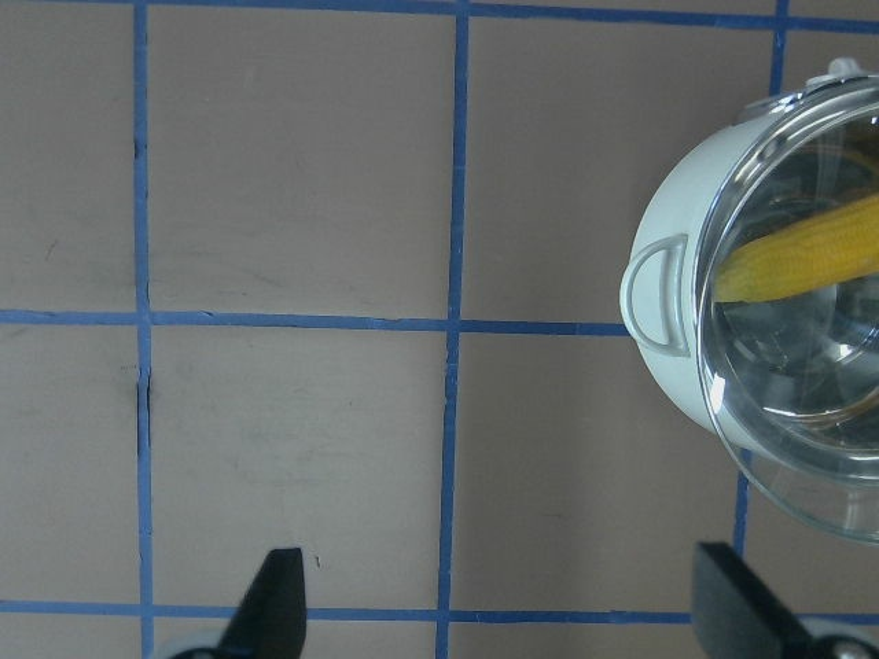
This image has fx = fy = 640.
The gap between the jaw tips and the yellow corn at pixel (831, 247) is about 35.6 cm.
